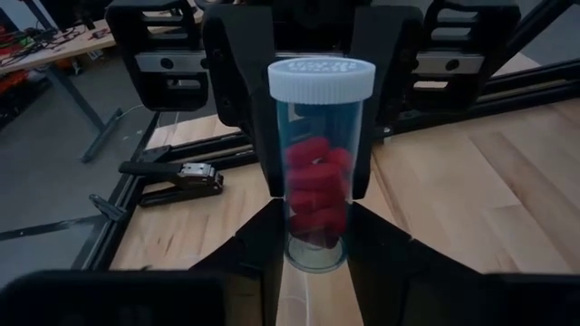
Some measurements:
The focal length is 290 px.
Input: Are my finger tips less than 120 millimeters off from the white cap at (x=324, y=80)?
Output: Yes
